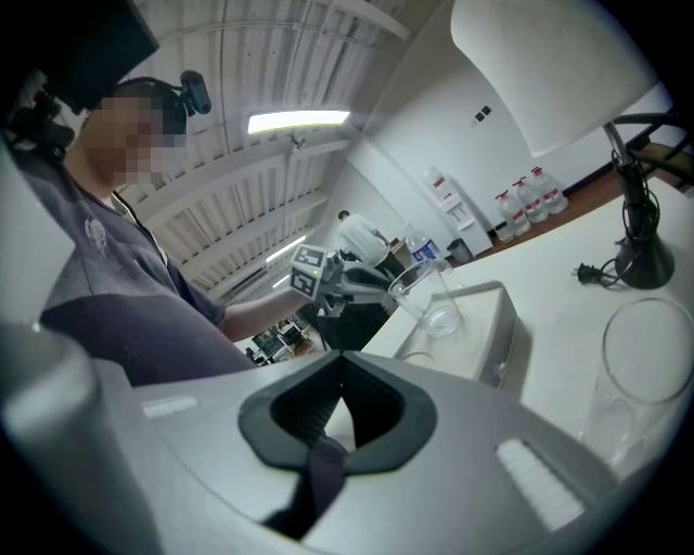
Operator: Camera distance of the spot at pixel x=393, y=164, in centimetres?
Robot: 216.6 centimetres
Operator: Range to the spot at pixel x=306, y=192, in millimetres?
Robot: 3400 millimetres
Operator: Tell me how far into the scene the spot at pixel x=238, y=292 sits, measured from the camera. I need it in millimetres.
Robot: 3911 millimetres
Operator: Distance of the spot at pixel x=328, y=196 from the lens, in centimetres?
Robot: 362.9 centimetres
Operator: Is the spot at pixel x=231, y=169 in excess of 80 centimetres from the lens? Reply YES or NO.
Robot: YES
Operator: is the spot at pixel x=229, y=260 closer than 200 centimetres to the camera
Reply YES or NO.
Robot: NO
